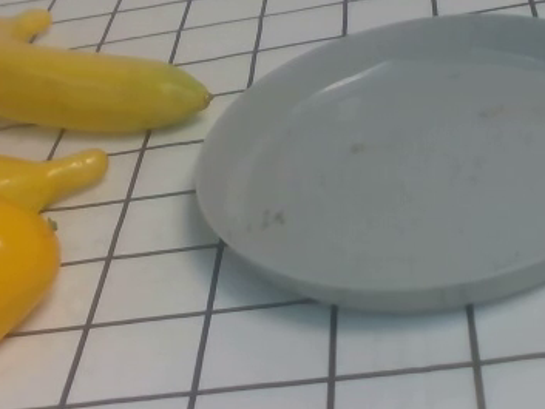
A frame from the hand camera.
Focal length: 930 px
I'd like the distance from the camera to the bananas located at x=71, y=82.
45.8 centimeters
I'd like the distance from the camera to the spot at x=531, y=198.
35.6 centimeters
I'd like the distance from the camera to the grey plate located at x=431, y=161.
39.0 centimeters
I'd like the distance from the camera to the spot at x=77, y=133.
48.0 centimeters
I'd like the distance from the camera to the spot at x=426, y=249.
34.7 centimeters
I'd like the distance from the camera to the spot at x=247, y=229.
38.2 centimeters
